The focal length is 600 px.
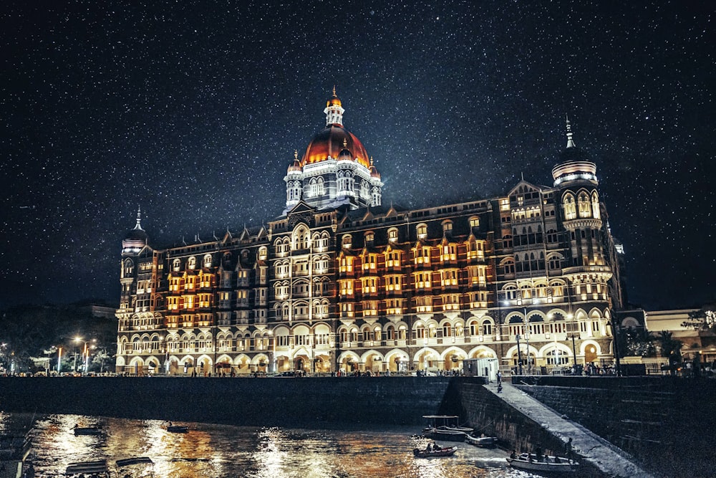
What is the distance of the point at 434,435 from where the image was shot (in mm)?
55344

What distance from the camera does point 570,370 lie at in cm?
6856

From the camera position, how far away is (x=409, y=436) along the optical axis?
5812 centimetres

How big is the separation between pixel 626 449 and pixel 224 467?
28.8m

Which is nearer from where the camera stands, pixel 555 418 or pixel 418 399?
pixel 555 418

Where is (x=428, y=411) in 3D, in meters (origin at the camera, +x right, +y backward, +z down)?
(7.72, -65.44, 18.89)

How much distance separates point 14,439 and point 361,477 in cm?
2164

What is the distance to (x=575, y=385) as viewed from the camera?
152ft

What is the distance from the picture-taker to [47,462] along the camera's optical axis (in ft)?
159

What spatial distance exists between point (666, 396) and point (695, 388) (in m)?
2.06

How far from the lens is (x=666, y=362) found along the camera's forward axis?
75.6 meters

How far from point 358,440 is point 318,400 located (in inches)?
623

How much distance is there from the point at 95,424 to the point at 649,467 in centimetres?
6463

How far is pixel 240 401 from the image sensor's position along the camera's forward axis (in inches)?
3039

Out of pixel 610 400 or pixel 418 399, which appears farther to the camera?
pixel 418 399

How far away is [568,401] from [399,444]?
1583cm

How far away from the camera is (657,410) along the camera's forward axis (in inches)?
1399

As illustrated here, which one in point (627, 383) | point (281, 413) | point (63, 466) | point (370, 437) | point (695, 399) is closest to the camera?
point (695, 399)

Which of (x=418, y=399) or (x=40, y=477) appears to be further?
(x=418, y=399)

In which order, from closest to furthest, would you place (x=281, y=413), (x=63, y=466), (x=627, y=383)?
1. (x=627, y=383)
2. (x=63, y=466)
3. (x=281, y=413)

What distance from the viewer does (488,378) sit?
58781 mm

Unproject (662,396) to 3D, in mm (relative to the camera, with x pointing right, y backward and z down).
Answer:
(17965, -35250, 9288)

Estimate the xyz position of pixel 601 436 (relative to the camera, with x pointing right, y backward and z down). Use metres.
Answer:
(16.84, -41.41, 13.69)
